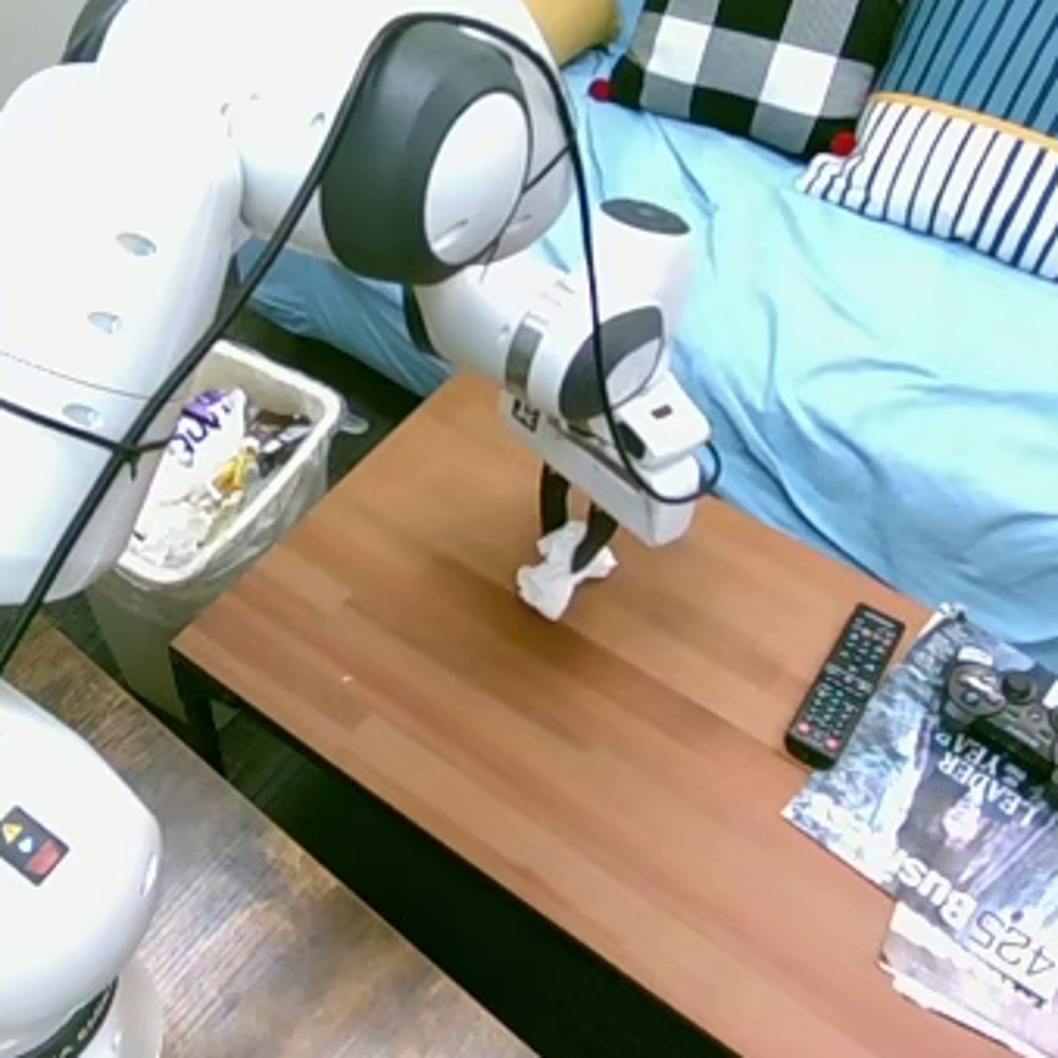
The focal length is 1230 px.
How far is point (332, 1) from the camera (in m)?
0.497
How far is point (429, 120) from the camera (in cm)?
45.5
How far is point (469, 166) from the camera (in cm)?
46.2
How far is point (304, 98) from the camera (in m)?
0.475
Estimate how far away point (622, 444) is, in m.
0.943
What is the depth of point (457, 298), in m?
0.875
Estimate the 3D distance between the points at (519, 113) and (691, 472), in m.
0.537
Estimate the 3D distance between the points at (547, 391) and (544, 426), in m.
0.195
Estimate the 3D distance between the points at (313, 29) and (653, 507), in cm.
56.9
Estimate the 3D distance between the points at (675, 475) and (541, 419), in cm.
14.2
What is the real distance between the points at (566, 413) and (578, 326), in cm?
6.4
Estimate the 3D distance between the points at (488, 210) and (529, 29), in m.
0.138
